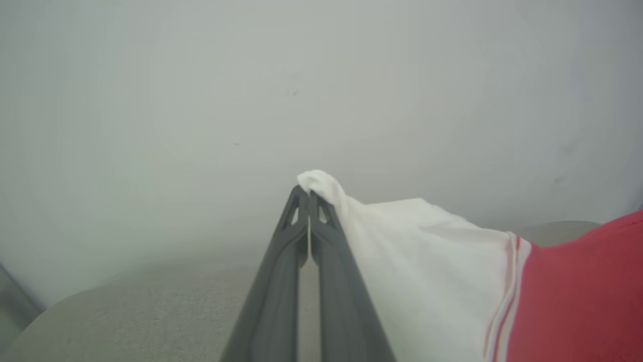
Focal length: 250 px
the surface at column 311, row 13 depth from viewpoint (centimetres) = 40.1
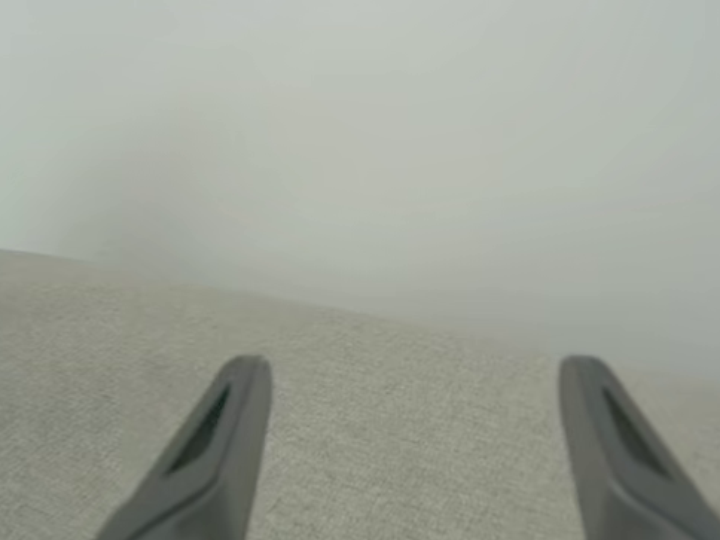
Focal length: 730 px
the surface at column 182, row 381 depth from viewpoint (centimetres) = 35.7
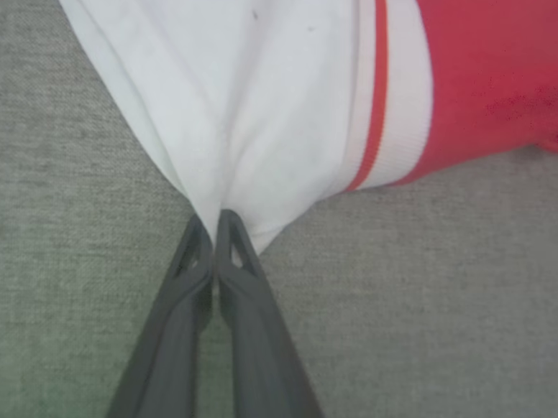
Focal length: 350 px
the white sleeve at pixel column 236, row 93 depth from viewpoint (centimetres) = 10.3
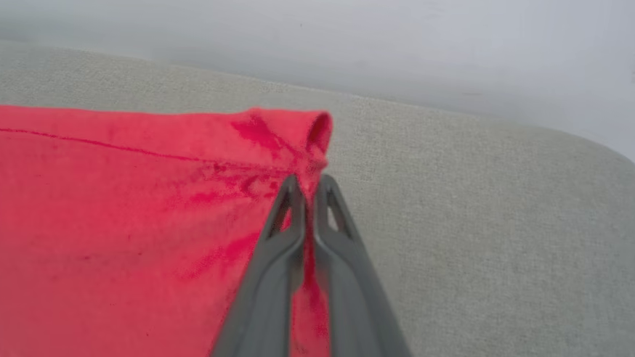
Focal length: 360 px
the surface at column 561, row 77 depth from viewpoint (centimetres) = 47.5
